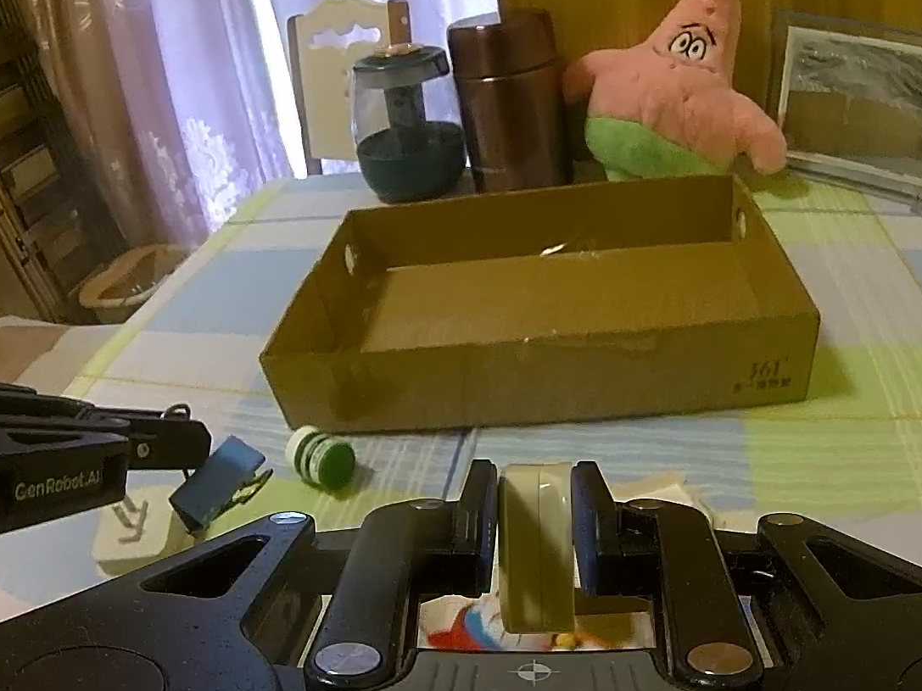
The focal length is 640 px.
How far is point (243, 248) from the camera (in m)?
0.64
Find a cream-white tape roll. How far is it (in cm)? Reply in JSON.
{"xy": [536, 581], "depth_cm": 11.2}
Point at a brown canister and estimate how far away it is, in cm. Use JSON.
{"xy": [503, 56], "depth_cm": 57.7}
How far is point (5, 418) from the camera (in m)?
0.12
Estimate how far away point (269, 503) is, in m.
0.35
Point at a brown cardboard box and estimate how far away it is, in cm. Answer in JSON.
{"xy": [630, 298], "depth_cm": 48.1}
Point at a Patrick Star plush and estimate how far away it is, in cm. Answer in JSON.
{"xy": [663, 110], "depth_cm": 55.5}
